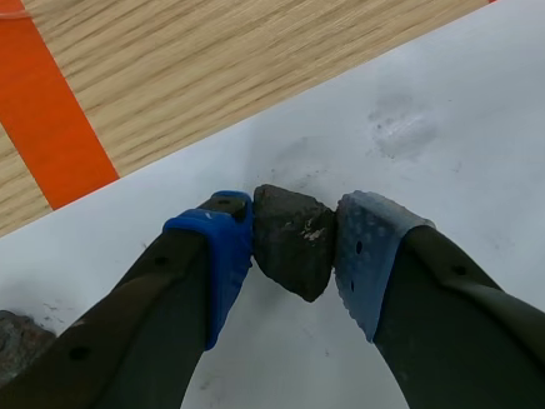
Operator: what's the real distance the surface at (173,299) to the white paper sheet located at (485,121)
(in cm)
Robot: 8.4 cm.
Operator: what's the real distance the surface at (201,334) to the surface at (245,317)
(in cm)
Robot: 1.8 cm.
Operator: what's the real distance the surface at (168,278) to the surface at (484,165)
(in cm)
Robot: 8.1 cm.
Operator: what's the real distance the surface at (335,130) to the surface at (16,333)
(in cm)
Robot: 9.5 cm.
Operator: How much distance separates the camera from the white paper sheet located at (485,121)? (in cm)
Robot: 12.1 cm.
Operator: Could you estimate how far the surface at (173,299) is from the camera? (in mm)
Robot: 93 mm.
